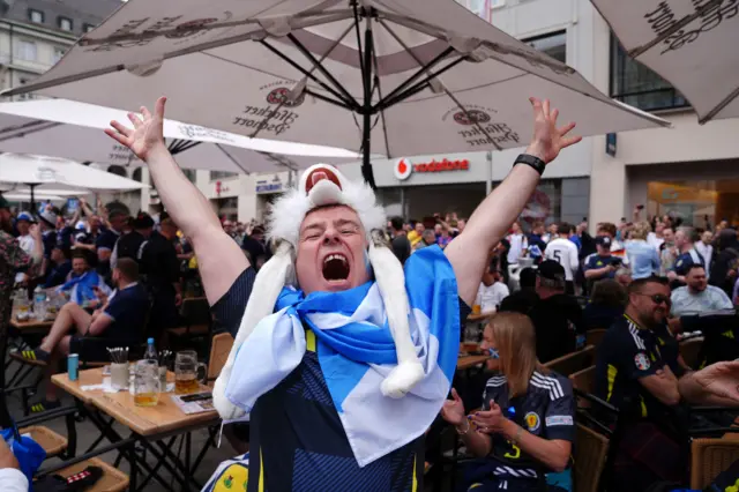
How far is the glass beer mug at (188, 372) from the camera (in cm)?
331.6
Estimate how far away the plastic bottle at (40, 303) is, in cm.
590.2
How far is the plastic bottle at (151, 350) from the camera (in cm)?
344.1
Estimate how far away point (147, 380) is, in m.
3.084
